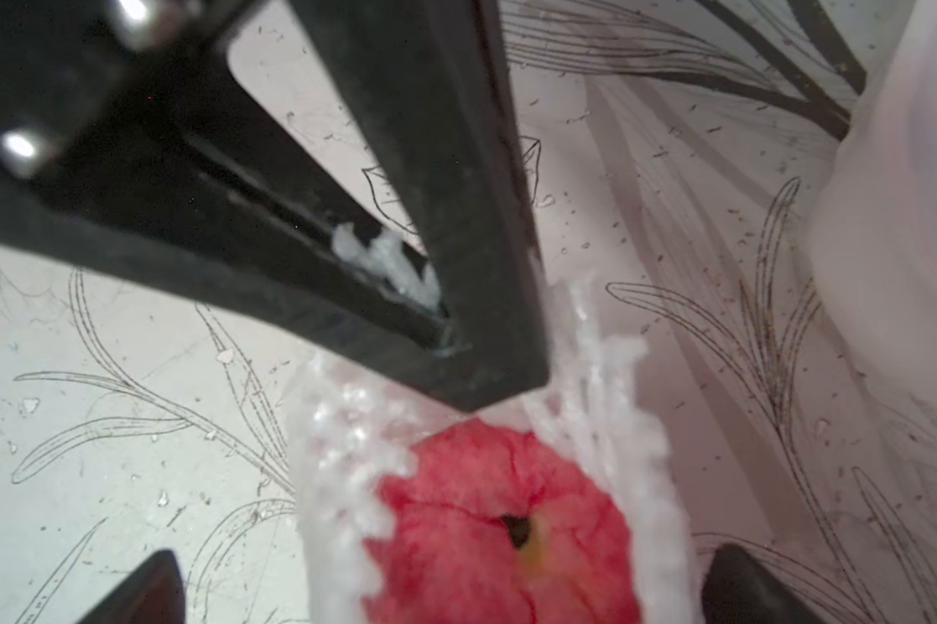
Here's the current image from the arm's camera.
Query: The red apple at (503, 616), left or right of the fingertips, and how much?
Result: 1.0cm to the right, more or less.
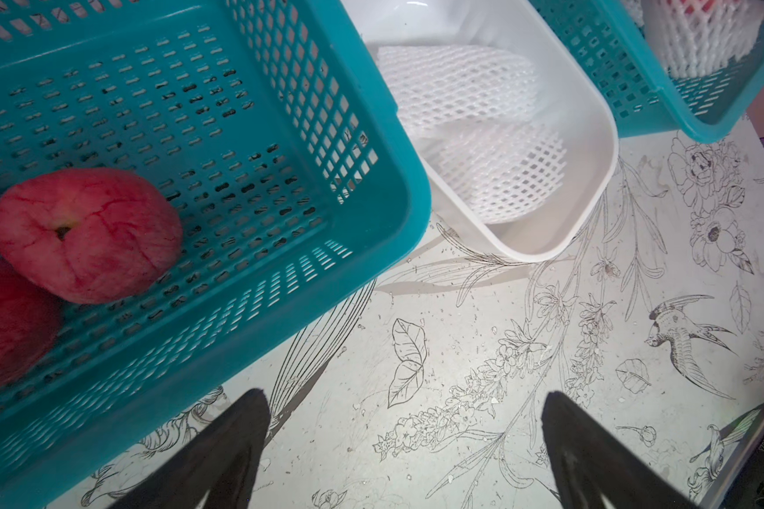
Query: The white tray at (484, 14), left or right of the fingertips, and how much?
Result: 6.9cm to the right, more or less.
